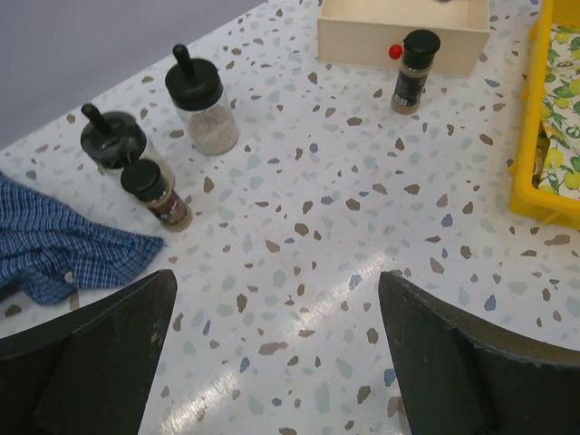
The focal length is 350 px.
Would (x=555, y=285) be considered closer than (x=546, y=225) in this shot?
Yes

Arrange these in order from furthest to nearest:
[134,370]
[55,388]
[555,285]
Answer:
1. [555,285]
2. [134,370]
3. [55,388]

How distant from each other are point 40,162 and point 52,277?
0.21 meters

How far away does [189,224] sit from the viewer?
44.1 cm

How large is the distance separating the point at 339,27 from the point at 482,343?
1.636 ft

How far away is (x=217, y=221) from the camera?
0.44 m

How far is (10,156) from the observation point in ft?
1.66

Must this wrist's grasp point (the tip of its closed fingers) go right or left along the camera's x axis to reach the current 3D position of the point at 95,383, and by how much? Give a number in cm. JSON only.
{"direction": "left", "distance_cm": 4.2}

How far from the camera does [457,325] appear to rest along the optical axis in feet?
0.28

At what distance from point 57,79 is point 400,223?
1.738 feet

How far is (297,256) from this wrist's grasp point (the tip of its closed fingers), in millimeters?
267

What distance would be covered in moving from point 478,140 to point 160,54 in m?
0.51

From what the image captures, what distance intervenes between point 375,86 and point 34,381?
0.53 meters

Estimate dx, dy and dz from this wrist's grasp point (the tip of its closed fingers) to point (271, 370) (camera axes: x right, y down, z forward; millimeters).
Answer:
(-17, 131, 216)

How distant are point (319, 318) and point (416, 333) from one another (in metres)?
0.29

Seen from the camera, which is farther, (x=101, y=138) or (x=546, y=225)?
(x=546, y=225)

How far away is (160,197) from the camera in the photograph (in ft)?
1.22

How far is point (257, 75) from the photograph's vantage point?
1.773ft

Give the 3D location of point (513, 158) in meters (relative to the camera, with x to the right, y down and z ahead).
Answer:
(0.279, -0.080, 0.449)

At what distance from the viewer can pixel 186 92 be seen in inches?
15.35

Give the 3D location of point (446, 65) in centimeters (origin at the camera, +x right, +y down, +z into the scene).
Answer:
(21.5, -22.1, 50.1)

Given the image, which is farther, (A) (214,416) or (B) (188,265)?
(B) (188,265)

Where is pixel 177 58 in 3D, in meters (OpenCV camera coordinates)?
(-0.125, -0.170, 0.369)

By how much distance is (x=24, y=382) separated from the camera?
2.52 inches

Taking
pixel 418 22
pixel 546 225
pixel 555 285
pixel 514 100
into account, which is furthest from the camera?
pixel 418 22

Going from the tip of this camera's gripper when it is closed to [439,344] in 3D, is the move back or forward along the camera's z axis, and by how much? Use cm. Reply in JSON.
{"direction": "back", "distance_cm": 5.9}

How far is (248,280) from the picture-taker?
0.41 m
